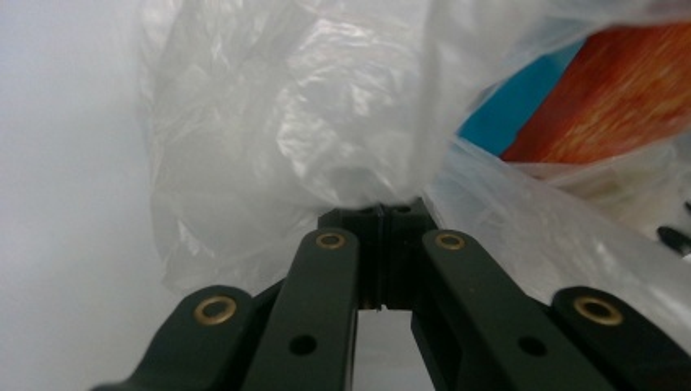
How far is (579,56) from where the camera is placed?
99 mm

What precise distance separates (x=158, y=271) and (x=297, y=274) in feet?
0.218

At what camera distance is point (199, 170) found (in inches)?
4.27

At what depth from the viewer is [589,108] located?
10.3cm

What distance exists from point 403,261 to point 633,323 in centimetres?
4.3

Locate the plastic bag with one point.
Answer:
(277,123)

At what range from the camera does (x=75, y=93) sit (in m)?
0.132

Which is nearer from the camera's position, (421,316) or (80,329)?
(421,316)

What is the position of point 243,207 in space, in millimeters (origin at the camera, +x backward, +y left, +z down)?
(-105, 30, 3)

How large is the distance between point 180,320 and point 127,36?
0.465 feet

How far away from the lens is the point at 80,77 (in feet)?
0.444

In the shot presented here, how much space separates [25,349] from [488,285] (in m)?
0.123

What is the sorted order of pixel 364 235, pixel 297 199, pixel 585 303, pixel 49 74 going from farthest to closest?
pixel 49 74
pixel 297 199
pixel 364 235
pixel 585 303

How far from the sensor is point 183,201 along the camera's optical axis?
0.105 metres

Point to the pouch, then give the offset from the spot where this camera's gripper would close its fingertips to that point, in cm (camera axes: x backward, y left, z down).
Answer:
(603,98), offset (0.8, -6.9, -2.3)

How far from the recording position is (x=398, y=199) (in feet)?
0.312

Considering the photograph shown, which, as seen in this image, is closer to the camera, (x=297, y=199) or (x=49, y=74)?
(x=297, y=199)

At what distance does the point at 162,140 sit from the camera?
120 mm

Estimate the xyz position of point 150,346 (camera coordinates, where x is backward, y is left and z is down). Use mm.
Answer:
(-53, 29, 23)
